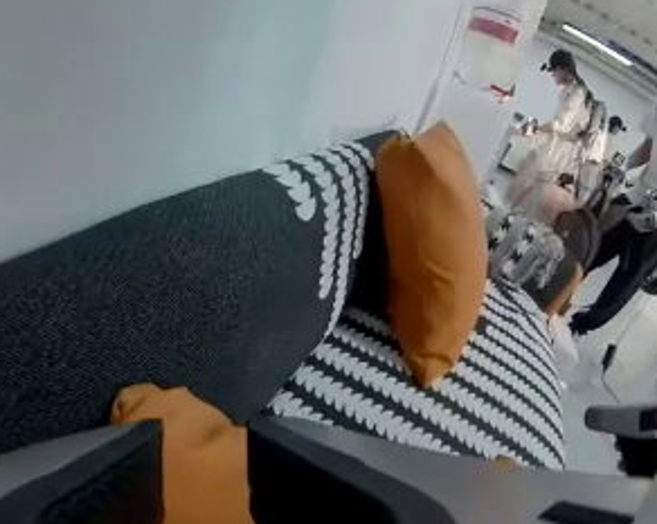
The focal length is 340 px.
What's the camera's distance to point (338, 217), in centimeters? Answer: about 40.4 cm
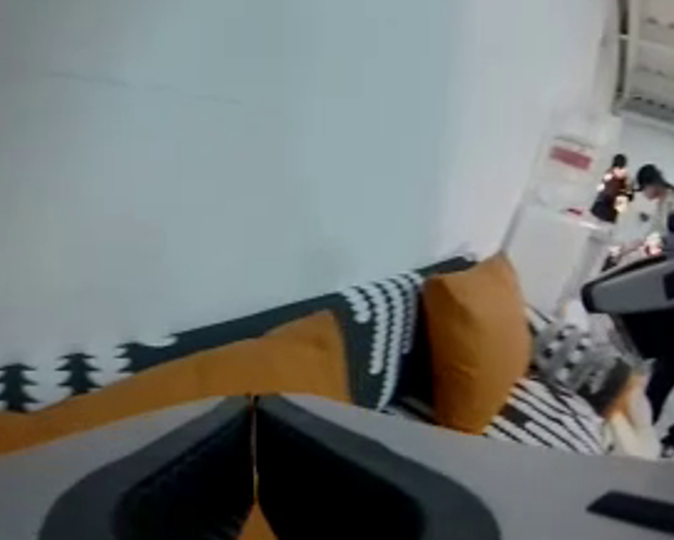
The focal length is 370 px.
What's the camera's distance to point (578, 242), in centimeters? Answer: about 148.1 cm
